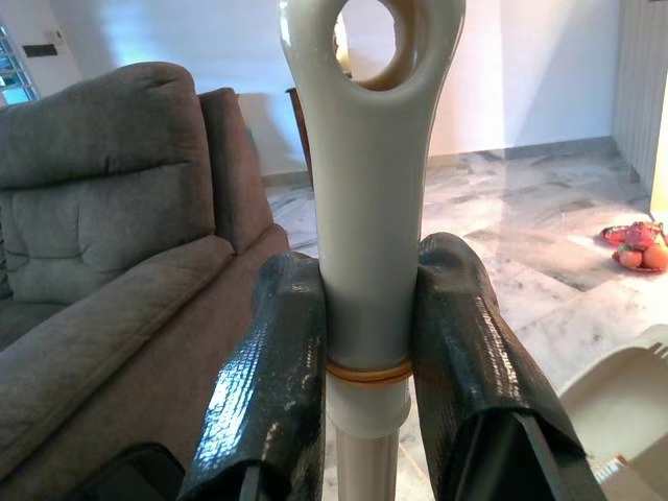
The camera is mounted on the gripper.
- Give me the range from the camera to pixel 566,330. Use a full sentence.
- Looking through the camera, pixel 566,330 is about 117.3 cm away.
- Quick sanity check: pixel 424,80 more than 10 cm out from the camera?
- no
- Along the viewing direction, how far away is pixel 439,74? Use a full sentence.
- Pixel 439,74 sits 7.0 cm from the camera.
- Now find how far pixel 495,317 is from pixel 566,330. Use a full sentence.
- The actual distance between pixel 566,330 and pixel 495,317 is close to 127.4 cm.
- Please estimate how far pixel 112,169 lies from pixel 439,74. Use a full sentence.
- The real-world distance between pixel 112,169 and pixel 439,74 is approximately 98.0 cm.
- delta depth pixel 112,169 vs pixel 289,323? Use a full sentence.
- From the camera, pixel 112,169 is more distant than pixel 289,323 by 83.4 cm.
